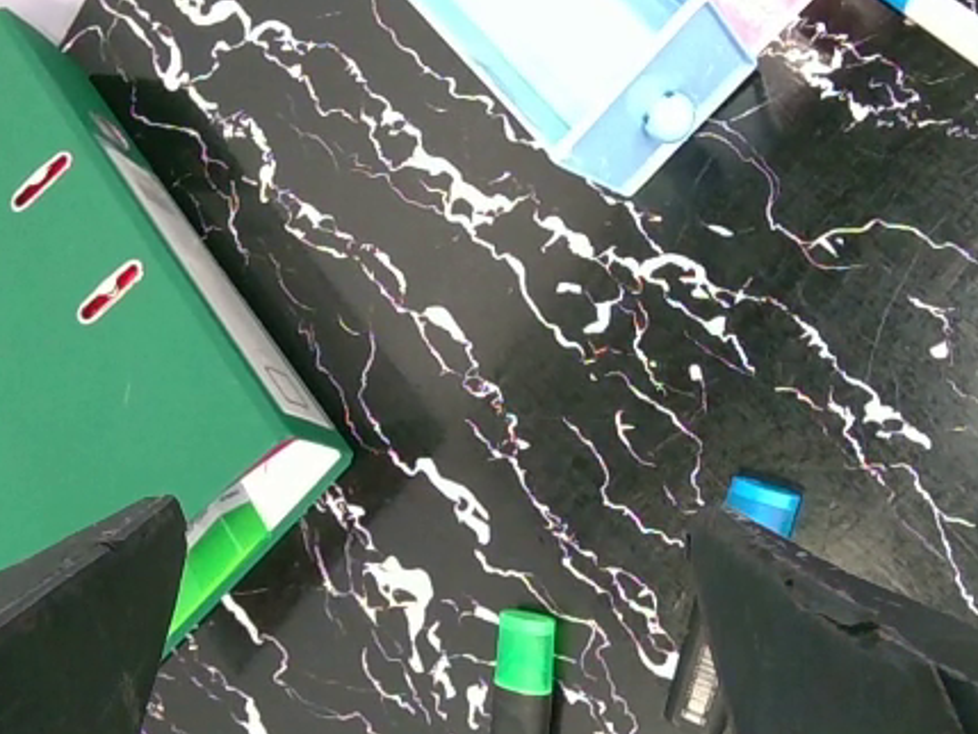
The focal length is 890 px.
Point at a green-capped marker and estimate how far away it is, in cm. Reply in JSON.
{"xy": [527, 634], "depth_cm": 38.8}
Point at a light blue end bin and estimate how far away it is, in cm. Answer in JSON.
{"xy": [577, 23], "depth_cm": 39.4}
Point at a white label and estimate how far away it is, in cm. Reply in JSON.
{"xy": [265, 359], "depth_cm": 43.0}
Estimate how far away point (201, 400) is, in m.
0.395
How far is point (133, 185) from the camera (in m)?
0.449
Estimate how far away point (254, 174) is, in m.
0.488
